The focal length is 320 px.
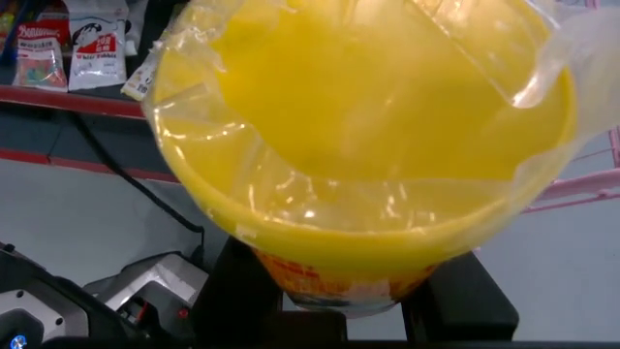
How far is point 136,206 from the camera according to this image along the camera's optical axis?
3.827 ft

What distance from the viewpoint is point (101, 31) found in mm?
738

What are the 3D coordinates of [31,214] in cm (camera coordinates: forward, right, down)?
(117.2, -101.7, 14.1)

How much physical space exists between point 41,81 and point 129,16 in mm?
254

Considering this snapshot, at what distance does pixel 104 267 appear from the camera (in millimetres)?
1118

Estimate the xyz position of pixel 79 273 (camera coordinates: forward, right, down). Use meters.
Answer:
(1.115, -0.800, 0.342)

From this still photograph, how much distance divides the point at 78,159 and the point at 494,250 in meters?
1.502

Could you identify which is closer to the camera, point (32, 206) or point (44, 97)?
point (44, 97)

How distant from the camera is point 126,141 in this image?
1.139 meters

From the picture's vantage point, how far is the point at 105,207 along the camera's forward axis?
1.167 m

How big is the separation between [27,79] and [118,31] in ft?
0.795

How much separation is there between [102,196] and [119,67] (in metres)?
0.638

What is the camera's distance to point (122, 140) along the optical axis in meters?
1.141

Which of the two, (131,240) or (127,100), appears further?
(131,240)

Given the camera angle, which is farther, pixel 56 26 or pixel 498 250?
pixel 498 250

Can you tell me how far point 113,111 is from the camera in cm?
75.6

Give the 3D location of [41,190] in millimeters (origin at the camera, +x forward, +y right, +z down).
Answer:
(1189, -998, 53)

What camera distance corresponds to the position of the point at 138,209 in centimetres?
116.4

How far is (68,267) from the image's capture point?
3.683 ft

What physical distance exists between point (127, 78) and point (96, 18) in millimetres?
156

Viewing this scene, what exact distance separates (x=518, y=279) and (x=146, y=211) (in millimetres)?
1325
